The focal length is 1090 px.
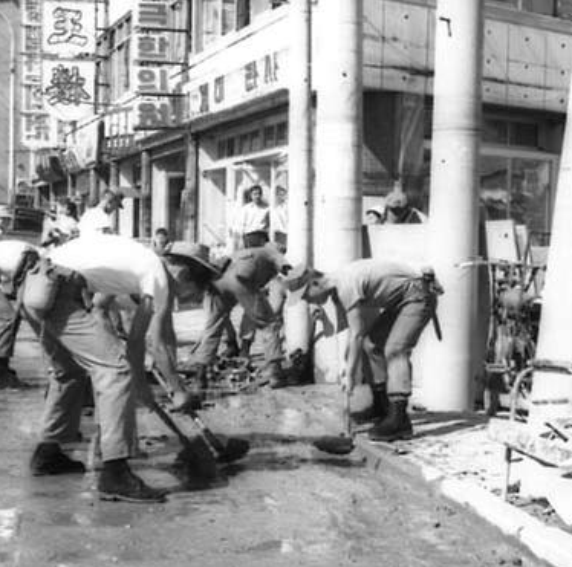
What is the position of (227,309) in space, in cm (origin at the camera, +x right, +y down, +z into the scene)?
(-58, 26, 1074)

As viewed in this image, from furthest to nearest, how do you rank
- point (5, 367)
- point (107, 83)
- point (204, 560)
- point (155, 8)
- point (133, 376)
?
point (107, 83) > point (155, 8) > point (5, 367) > point (133, 376) > point (204, 560)

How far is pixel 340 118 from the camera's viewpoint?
1047 centimetres

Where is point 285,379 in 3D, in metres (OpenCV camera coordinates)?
(-0.01, 0.95, 10.75)

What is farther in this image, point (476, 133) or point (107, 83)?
point (107, 83)

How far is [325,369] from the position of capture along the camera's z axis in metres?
10.9

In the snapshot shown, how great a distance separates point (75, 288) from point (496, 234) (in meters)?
5.23

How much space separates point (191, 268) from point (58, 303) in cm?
199

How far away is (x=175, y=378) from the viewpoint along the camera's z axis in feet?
21.8

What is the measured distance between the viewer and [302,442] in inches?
323

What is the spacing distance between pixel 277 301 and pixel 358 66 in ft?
7.92

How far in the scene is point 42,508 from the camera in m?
6.11

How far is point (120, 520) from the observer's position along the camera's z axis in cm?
590

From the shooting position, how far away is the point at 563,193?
23.4ft

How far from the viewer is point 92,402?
835cm

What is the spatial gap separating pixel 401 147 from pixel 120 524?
10806 mm

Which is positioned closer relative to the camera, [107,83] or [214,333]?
[214,333]

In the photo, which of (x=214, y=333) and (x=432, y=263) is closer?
(x=432, y=263)

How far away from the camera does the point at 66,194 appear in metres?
37.2

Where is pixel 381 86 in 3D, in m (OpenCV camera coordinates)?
(1.37, -2.83, 15.47)

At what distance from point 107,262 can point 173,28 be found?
1647 cm

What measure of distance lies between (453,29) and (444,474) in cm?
392

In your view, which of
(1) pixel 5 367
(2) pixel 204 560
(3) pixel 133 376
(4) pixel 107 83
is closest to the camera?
(2) pixel 204 560
